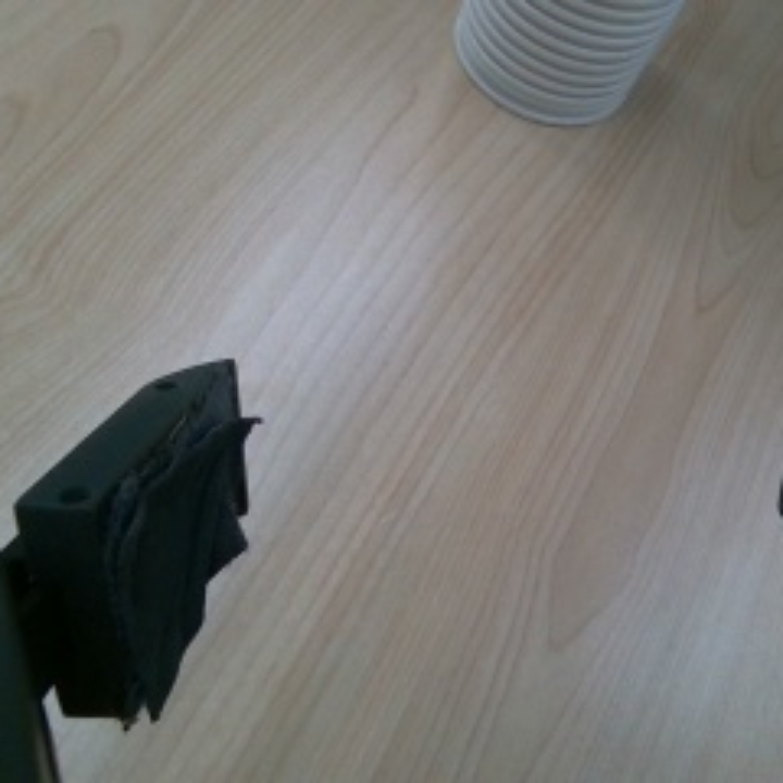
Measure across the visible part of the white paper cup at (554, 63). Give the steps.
Real size ≈ 6.7 cm
Endpoints: (461, 63), (647, 63)
Size in pixels = 647 − 461 = 186 px
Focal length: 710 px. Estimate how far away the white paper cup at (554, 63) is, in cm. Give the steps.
Distance from the camera = focal length × real size / size in pixels = 710 × 6.7 / 186 = 25.6 cm
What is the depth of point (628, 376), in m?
0.231
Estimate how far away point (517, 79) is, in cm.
25.3
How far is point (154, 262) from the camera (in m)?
0.209
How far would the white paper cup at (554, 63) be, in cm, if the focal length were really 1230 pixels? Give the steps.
Distance from the camera = focal length × real size / size in pixels = 1230 × 6.7 / 186 = 44.3 cm
